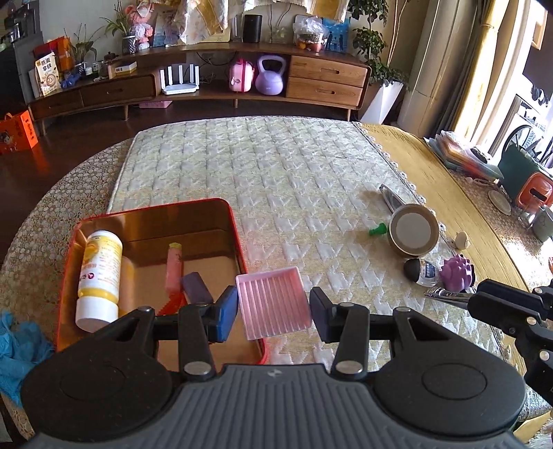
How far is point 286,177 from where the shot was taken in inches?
16.42

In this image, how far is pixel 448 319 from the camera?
0.267 m

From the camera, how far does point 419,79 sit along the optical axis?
1381mm

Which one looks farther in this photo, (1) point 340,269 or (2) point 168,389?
(1) point 340,269

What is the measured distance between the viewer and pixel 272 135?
0.504 metres

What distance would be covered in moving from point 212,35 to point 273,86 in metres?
0.570

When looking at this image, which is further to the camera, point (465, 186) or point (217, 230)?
point (465, 186)

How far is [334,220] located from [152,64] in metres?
1.706

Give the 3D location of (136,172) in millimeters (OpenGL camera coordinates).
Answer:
(-232, 97, -388)

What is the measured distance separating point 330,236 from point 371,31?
174.0cm

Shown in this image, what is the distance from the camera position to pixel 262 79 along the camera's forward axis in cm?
141.2

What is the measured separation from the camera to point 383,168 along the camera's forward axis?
474mm

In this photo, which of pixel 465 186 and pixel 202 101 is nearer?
pixel 465 186

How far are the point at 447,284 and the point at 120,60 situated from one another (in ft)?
6.237

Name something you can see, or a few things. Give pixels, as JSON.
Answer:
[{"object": "red tin", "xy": [239, 257]}]

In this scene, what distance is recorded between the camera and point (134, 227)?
27.3 centimetres

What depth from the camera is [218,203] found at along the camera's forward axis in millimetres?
279

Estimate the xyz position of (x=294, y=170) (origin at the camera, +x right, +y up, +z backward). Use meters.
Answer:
(0.036, 0.102, -0.431)
